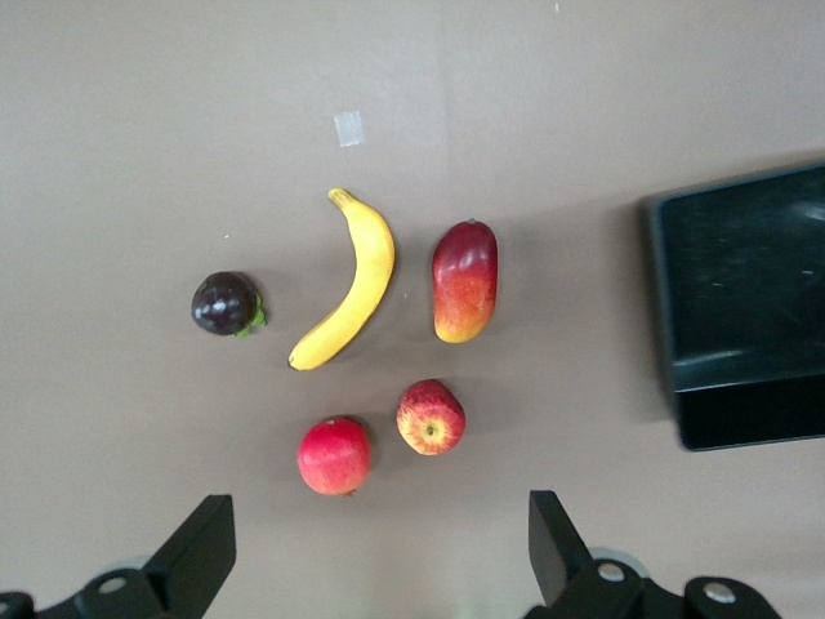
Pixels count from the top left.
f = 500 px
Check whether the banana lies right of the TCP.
no
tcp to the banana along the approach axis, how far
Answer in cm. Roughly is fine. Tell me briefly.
About 32 cm along the axis.
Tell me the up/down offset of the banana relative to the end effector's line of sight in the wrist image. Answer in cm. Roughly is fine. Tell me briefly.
Approximately 11 cm up.
